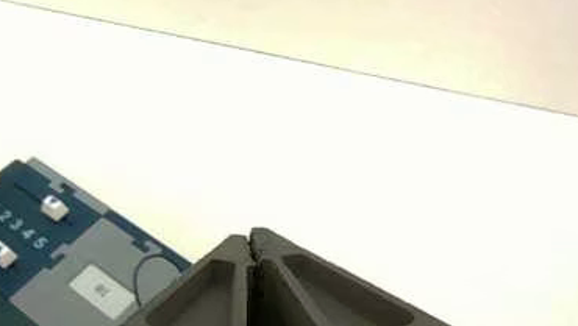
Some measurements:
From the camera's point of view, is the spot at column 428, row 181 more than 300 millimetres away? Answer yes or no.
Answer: Yes.
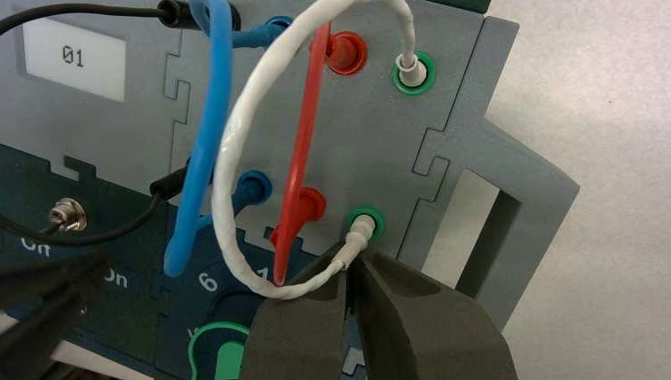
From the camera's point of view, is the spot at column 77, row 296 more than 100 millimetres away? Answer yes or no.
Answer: Yes.
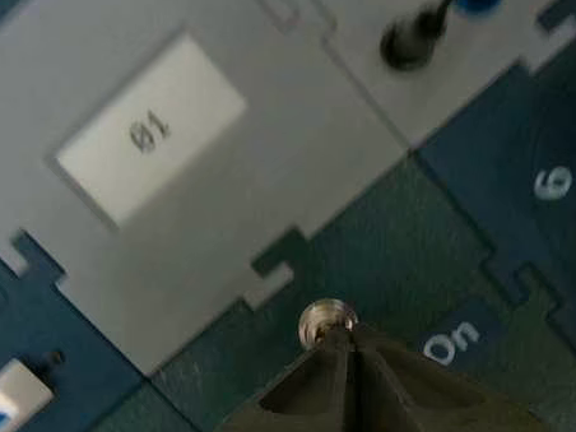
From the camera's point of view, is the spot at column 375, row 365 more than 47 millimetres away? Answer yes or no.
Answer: Yes.
